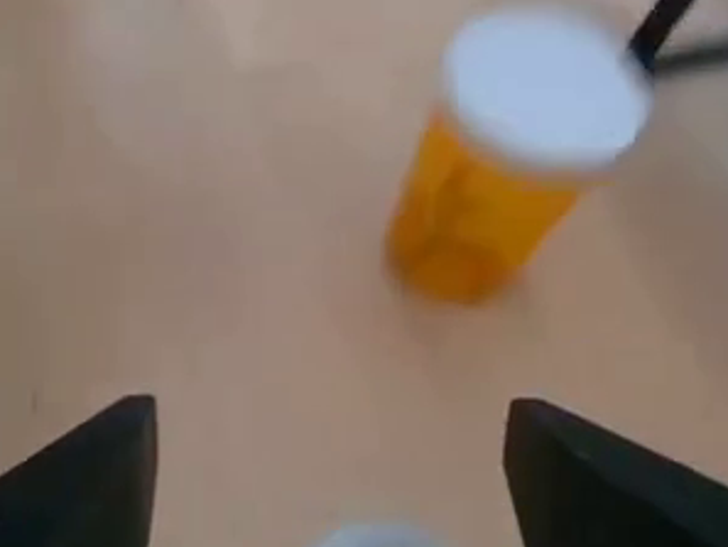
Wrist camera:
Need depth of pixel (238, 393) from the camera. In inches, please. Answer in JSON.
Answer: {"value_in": 7.6}
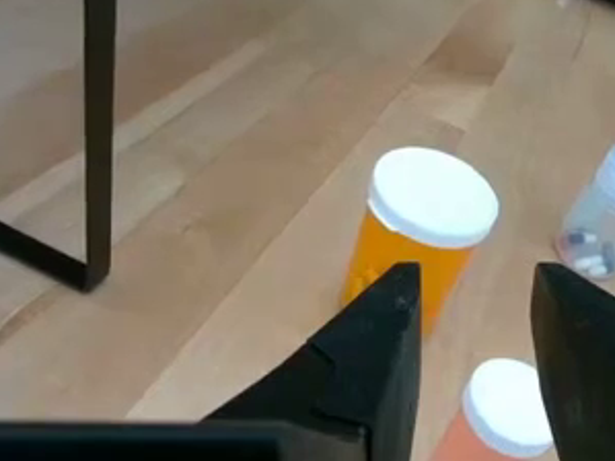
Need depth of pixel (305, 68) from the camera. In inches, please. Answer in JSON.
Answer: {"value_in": 16.0}
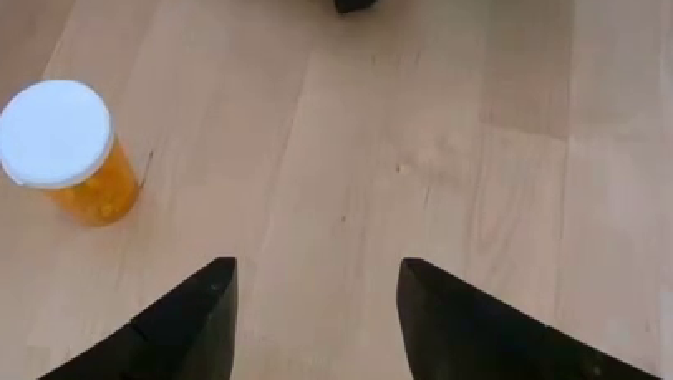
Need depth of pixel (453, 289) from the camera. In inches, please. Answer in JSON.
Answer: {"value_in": 3.7}
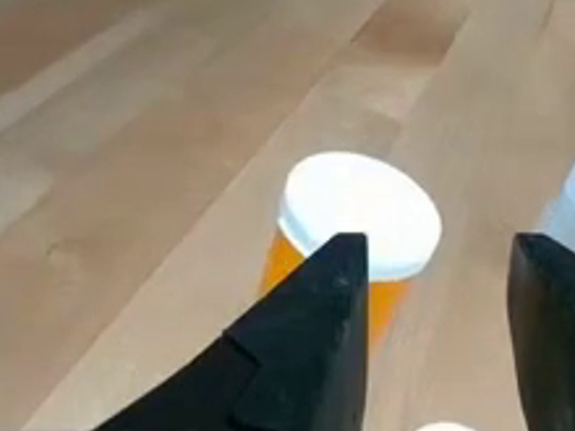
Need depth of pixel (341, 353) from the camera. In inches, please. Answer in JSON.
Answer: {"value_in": 3.1}
